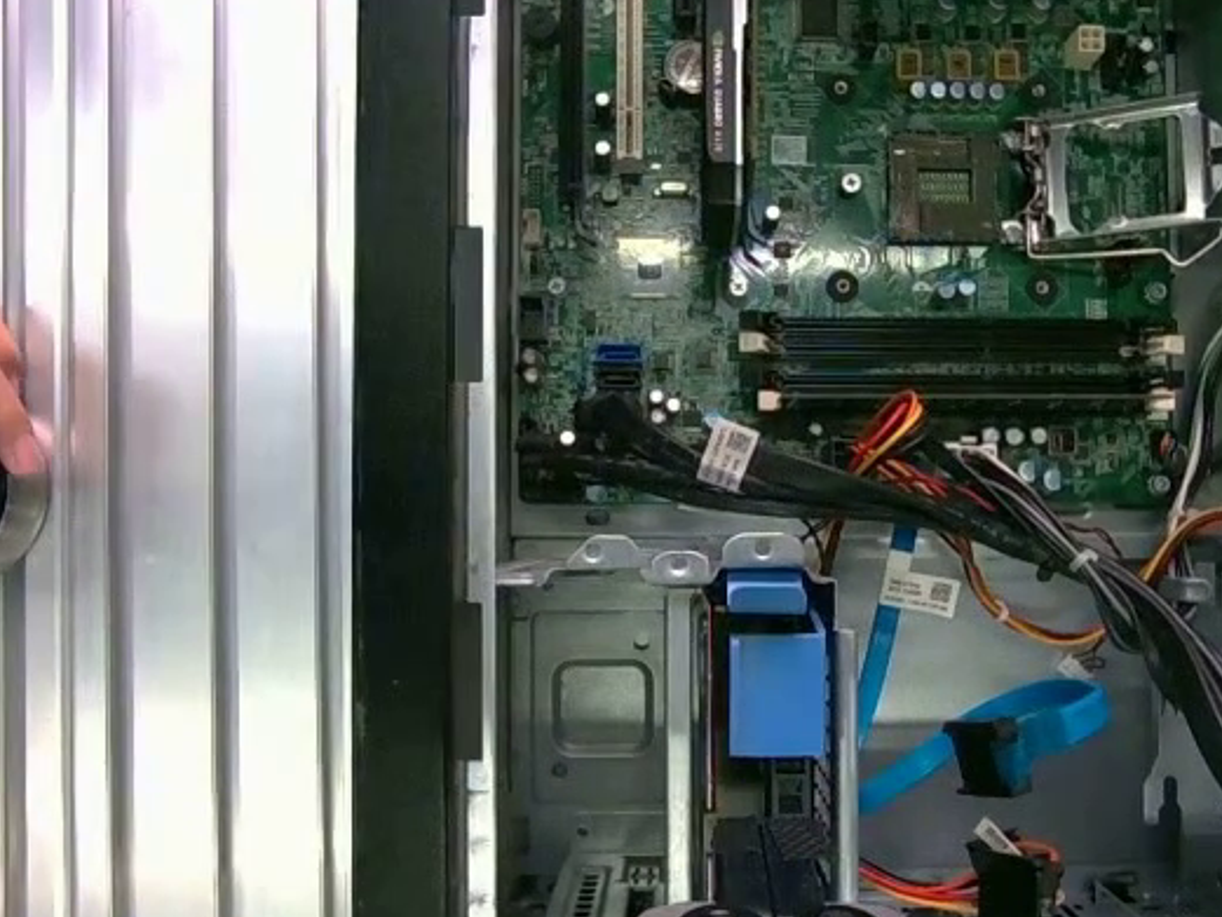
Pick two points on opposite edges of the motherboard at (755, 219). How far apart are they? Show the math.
Real size ≈ 23.3 cm
Edge pixels: (519, 219), (1169, 219)
Size in pixels = 1169 - 519 = 650 px
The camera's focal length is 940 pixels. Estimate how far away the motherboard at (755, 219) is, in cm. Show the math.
Depth = focal length * real size / size in pixels = 940 * 23.3 / 650 = 33.7 cm
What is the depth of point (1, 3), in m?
0.358
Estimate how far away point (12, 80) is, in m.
0.356
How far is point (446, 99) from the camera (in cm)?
18.5
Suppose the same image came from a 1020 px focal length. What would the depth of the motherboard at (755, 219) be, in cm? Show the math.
Depth = focal length * real size / size in pixels = 1020 * 23.3 / 650 = 36.6 cm
